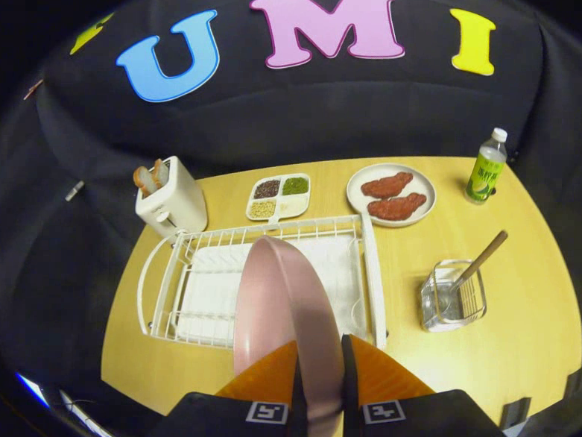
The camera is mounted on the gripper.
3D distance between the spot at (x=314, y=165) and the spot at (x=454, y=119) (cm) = 47.3
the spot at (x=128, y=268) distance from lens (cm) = 59.7
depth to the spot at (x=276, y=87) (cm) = 55.0
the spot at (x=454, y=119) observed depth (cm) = 56.4
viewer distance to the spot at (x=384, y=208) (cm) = 48.2
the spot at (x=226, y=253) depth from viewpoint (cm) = 51.1
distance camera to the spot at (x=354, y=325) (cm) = 33.9
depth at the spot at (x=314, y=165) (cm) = 68.6
